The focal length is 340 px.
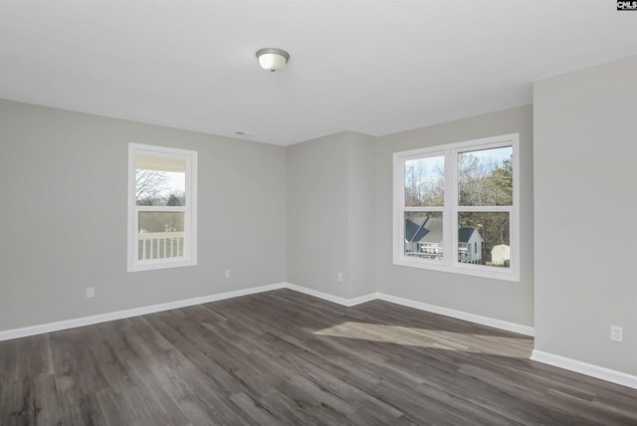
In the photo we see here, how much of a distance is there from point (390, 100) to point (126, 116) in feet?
10.6

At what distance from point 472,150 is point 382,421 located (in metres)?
3.35

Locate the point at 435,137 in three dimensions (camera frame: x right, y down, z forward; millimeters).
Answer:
(1574, -1011, 4512)

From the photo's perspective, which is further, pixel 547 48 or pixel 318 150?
pixel 318 150

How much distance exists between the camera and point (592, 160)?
2.73 metres

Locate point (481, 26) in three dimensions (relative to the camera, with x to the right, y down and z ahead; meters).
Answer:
(1.05, -1.20, 2.16)

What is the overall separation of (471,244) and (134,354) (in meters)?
3.95

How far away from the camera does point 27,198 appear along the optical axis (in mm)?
3645

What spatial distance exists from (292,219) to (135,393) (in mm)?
3686

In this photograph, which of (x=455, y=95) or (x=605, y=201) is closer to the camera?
(x=605, y=201)

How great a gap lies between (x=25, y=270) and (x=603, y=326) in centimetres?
554

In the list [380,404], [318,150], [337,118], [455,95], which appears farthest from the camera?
[318,150]

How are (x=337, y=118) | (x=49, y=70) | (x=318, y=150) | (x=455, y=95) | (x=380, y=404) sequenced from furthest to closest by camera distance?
(x=318, y=150)
(x=337, y=118)
(x=455, y=95)
(x=49, y=70)
(x=380, y=404)

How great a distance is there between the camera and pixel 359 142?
16.4 ft

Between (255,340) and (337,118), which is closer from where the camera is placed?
(255,340)

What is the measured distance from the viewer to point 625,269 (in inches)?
102

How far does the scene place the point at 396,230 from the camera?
4984 mm

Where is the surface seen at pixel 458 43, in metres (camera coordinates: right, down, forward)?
(0.99, -1.20, 2.38)

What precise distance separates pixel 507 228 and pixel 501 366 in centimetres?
165

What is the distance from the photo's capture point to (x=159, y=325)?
3955 millimetres

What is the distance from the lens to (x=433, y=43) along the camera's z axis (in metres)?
2.37

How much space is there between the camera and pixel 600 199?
270 cm

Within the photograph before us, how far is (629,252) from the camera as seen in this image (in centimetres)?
257
